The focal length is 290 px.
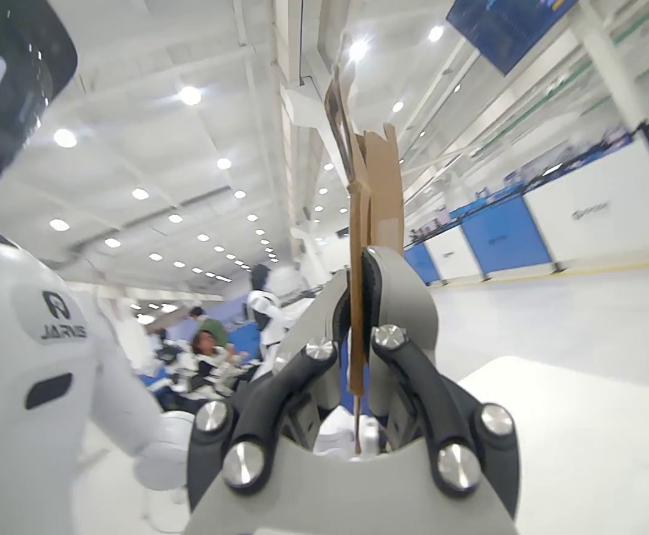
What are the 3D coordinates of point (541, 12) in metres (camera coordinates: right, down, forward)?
(1.944, -2.296, 2.390)

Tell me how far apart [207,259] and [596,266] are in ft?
23.701

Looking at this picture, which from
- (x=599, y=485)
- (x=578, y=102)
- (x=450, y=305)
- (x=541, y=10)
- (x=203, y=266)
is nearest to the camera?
(x=599, y=485)

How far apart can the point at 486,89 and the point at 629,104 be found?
243.0 centimetres

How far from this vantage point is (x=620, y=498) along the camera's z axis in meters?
0.354

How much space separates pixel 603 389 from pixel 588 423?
11.8cm

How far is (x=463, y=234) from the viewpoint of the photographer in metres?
4.721

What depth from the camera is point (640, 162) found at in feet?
7.316

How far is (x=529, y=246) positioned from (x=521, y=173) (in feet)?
4.818

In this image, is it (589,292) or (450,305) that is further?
(450,305)

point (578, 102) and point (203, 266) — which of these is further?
point (203, 266)

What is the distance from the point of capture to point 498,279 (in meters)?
4.536

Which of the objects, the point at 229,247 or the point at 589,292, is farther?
the point at 229,247

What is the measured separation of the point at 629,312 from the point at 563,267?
1.548 meters

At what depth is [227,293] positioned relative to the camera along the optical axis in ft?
24.235

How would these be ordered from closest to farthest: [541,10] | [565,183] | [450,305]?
[541,10]
[565,183]
[450,305]

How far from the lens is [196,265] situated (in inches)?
286.27

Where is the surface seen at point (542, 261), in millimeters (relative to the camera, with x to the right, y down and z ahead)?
(2834, -71, 3592)

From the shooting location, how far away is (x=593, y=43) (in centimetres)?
230.2

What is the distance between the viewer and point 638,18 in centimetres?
258.1

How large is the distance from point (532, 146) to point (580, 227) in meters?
1.835

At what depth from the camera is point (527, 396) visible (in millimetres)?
673

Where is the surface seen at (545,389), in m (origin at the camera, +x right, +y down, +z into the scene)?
(0.542, 0.300, 0.668)
